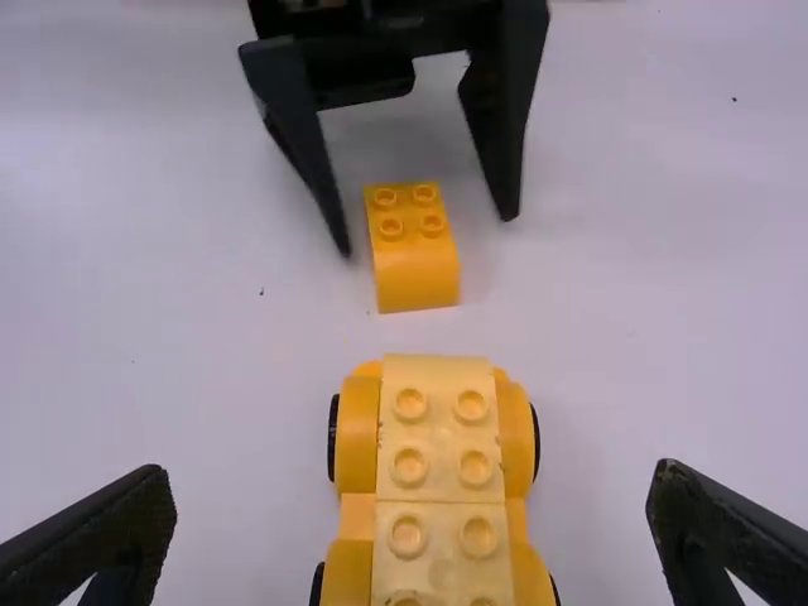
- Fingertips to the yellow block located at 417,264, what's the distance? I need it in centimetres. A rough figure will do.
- 10 cm.
